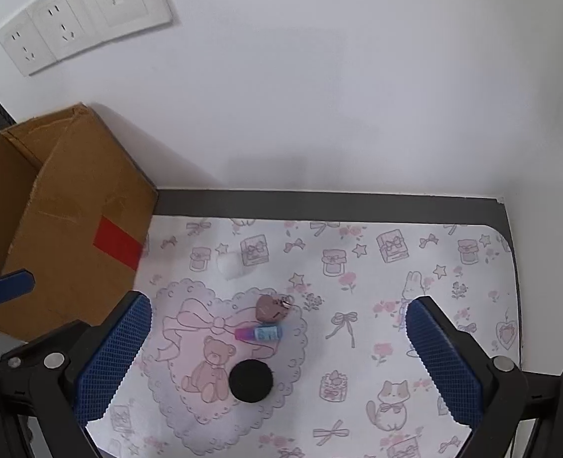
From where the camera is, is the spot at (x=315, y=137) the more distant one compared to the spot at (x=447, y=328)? Yes.
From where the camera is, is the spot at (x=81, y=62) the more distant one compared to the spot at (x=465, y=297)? No.
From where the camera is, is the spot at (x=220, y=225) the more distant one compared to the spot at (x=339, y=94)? Yes.
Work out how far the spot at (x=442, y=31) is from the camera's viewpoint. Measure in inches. 7.8in.
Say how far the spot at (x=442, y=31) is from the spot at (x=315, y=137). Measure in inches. 7.6in.
